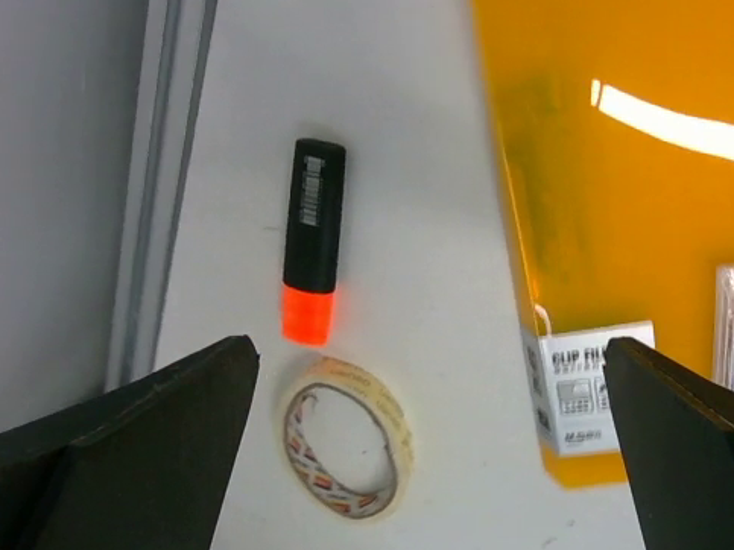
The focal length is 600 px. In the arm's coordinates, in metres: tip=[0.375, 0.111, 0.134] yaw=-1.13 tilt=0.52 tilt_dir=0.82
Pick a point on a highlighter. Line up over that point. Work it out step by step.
Highlighter: pixel (318, 161)
Spot straight below the gripper: (503, 205)
Offset right in the image ≈ -0.084 m
Offset up in the image ≈ 0.019 m
Image right, in the arm's axes = (cos(yaw), sin(yaw)) = (cos(-1.13), sin(-1.13)) = (0.427, -0.904)
Image up, in the arm's axes = (-sin(yaw), cos(yaw)) = (0.904, 0.427)
Move = offset right × image right + offset up × image up = -0.084 × (0.427, -0.904) + 0.019 × (0.904, 0.427) = (-0.019, 0.084) m
New position = tip + move = (0.375, 0.111) + (-0.019, 0.084) = (0.356, 0.195) m
Distance to move = √((-0.019)² + 0.084²) = 0.086 m
Lined up before the move (within 0.02 m)? 0.086 ≥ 0.02, so no
